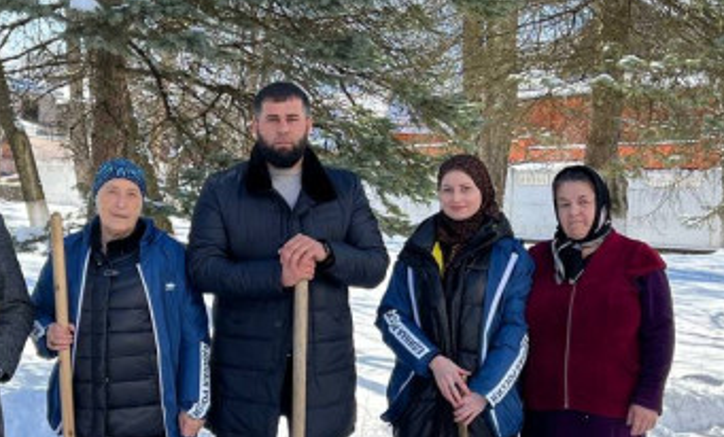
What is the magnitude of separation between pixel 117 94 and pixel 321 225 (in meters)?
3.30

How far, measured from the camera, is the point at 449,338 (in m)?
3.97

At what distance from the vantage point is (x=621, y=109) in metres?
10.2

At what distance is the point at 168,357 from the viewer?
374cm

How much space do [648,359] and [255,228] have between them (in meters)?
1.57

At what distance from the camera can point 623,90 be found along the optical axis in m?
8.63

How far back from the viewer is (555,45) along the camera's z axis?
10.8 m

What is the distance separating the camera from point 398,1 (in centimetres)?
755

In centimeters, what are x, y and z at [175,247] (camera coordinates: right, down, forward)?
(-72, 11, 389)

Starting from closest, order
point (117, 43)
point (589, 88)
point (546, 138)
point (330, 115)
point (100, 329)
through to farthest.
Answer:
point (100, 329) → point (117, 43) → point (330, 115) → point (589, 88) → point (546, 138)

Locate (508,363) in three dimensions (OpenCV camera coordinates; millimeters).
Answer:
(539, 546, 3912)

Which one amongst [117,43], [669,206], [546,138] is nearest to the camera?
[117,43]

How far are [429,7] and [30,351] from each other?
5.69m

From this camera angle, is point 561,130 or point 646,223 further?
point 646,223

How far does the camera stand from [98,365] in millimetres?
3682

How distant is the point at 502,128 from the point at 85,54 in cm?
597

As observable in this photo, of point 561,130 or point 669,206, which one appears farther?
point 669,206

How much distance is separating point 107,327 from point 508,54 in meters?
7.88

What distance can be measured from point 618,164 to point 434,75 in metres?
2.39

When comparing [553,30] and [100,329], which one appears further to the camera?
[553,30]

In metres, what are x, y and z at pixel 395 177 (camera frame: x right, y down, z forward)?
(0.21, -0.27, 6.90)

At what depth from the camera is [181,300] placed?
3803 mm

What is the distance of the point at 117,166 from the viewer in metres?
3.74
